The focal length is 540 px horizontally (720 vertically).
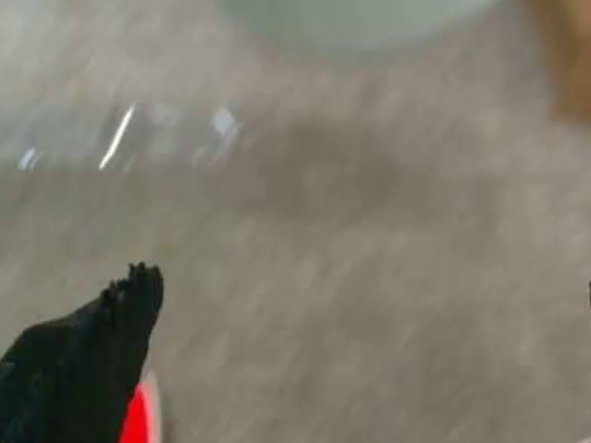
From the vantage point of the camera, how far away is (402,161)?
1.679 ft

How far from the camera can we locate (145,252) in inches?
16.93

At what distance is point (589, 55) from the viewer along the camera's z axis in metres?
0.51

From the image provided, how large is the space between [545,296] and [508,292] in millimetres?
36

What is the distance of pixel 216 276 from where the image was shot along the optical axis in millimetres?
426

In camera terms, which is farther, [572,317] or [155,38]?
[155,38]

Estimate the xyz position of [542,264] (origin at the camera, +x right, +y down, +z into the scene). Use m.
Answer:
(0.227, 0.029, 0.472)

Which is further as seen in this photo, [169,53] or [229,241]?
[169,53]

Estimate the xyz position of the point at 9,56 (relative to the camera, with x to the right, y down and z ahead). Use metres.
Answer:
(-0.257, -0.111, 0.514)

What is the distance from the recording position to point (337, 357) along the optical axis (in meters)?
0.40

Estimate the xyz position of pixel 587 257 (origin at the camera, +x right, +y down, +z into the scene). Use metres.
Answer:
(0.277, 0.025, 0.483)

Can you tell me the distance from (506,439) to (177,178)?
1.025 feet

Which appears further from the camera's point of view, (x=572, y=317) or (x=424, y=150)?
(x=424, y=150)

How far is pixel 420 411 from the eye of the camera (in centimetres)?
38.8

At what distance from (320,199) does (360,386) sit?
0.14m

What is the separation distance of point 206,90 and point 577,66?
364mm

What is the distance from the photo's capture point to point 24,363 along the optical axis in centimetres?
9.1

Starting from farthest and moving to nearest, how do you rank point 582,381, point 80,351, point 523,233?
1. point 523,233
2. point 582,381
3. point 80,351

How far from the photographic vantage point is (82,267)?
0.42 meters

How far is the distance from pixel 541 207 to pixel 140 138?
37.9cm

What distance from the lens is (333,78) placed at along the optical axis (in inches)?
21.88

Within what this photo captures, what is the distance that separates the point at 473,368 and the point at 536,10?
411mm

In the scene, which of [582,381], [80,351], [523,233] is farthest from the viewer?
[523,233]
